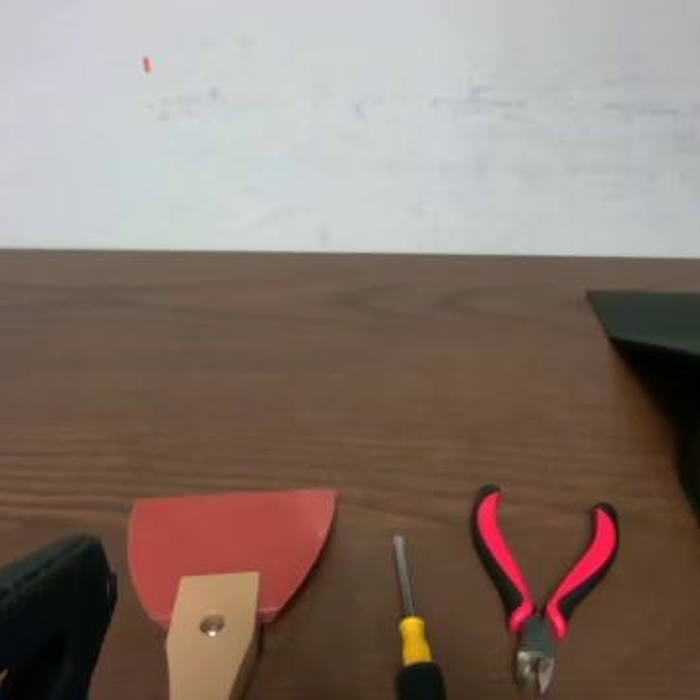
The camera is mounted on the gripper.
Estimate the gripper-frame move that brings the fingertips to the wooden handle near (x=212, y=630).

left 3.4 in, down 5.6 in, forward 4.3 in

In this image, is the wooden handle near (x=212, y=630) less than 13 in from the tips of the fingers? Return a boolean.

true

